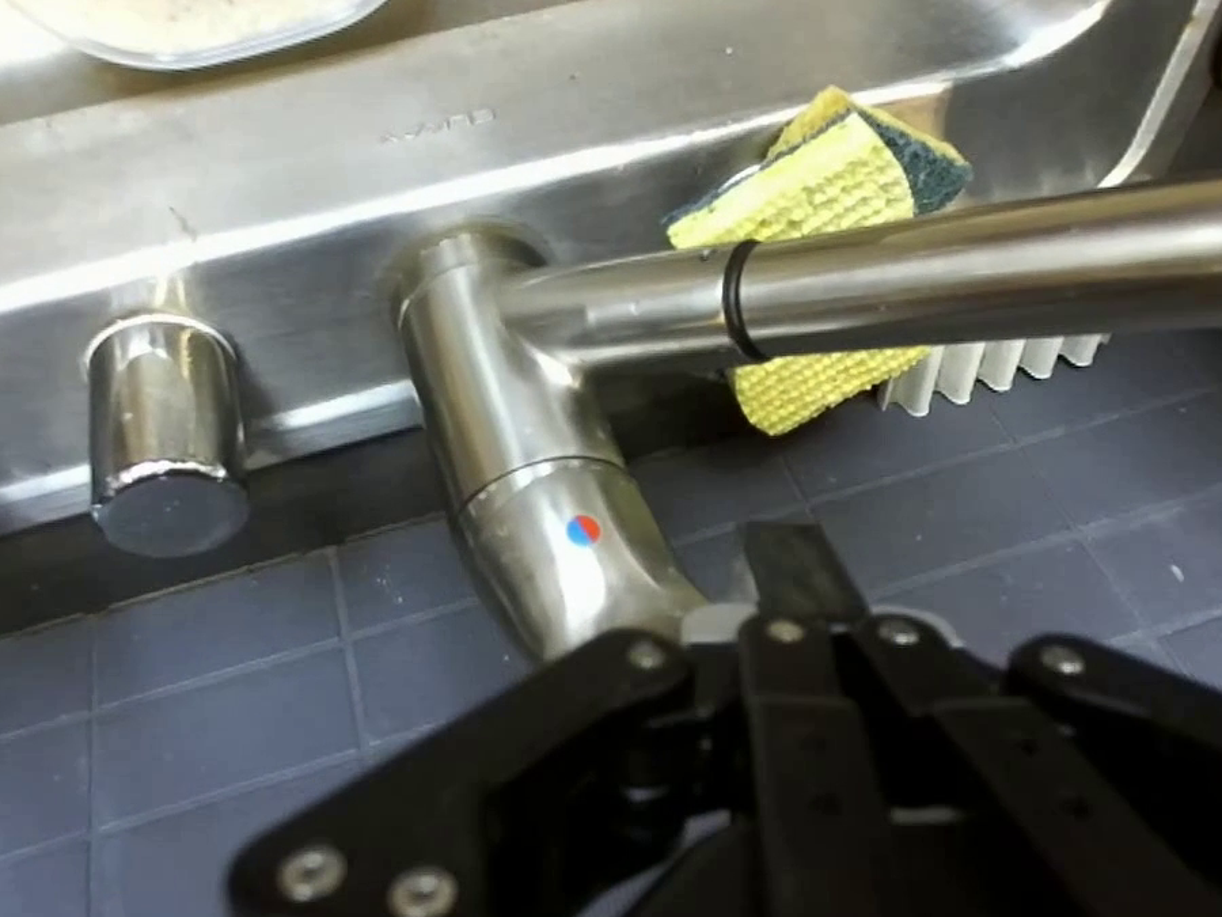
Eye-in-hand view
Measure the short metal cylinder near <158, 362> for me, longest side. No need to be exact. Write numbers in words. Eight centimetres
How far is the short metal cylinder near <158, 362> from me, looking through this camera? No need to be exact. Write numbers in words. Thirty centimetres
I want to know how far the yellow sponge near <853, 171> is from the camera. No need to be exact. Write numbers in words. Thirty centimetres
